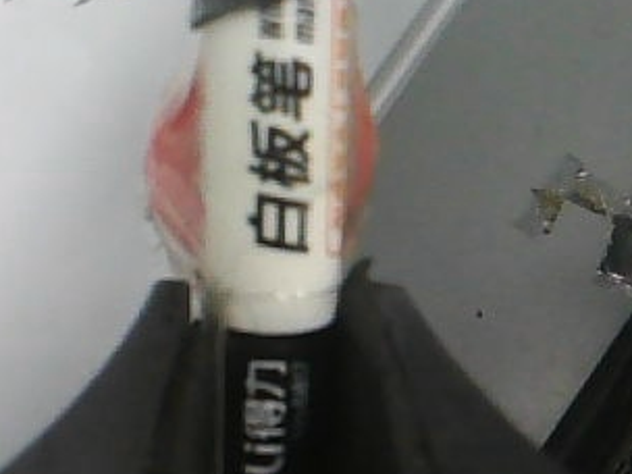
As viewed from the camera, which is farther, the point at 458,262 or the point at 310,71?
the point at 458,262

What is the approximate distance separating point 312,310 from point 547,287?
1000mm

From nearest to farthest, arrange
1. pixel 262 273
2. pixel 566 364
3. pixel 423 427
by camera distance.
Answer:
1. pixel 423 427
2. pixel 262 273
3. pixel 566 364

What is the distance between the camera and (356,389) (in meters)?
0.108

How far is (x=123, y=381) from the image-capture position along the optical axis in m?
0.100

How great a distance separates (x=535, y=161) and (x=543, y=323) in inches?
6.93

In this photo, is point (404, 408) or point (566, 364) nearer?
point (404, 408)

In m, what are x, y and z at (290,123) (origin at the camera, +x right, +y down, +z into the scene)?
(-0.003, -0.012, 0.107)

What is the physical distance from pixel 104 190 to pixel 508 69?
2.891 feet

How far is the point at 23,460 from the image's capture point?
0.280 ft

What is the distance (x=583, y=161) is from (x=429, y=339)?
1.051 meters

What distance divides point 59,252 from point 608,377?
777 millimetres

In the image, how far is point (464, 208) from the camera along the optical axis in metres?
1.107

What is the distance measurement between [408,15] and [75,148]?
153mm

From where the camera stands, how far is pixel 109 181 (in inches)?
13.25

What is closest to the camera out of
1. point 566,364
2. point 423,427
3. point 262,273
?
point 423,427

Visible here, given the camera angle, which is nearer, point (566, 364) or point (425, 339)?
point (425, 339)

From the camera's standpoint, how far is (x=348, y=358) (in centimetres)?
11.3

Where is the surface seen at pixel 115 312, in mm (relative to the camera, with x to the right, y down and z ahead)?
(-71, 26, 361)

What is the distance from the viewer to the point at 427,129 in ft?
3.710

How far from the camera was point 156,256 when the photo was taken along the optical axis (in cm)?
36.4

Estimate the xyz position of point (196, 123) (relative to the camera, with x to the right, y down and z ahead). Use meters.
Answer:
(-0.014, -0.013, 0.114)

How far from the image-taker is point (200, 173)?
113mm
